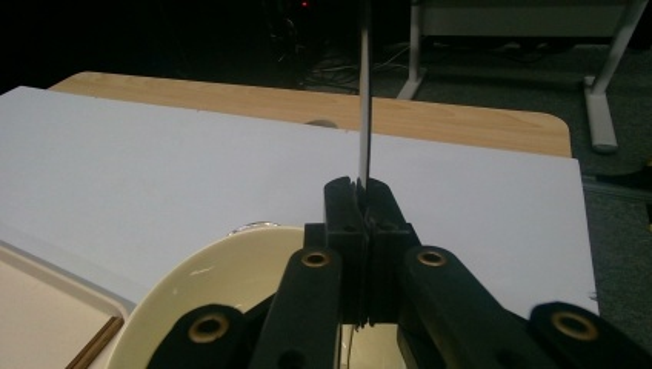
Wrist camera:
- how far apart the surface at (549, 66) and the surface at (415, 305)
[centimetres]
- 193.2cm
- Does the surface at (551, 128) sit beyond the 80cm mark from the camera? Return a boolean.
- false
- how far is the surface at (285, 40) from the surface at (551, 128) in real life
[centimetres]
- 159.9cm
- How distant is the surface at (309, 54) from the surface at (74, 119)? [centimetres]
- 161.2cm
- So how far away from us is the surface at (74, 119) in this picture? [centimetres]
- 45.3cm
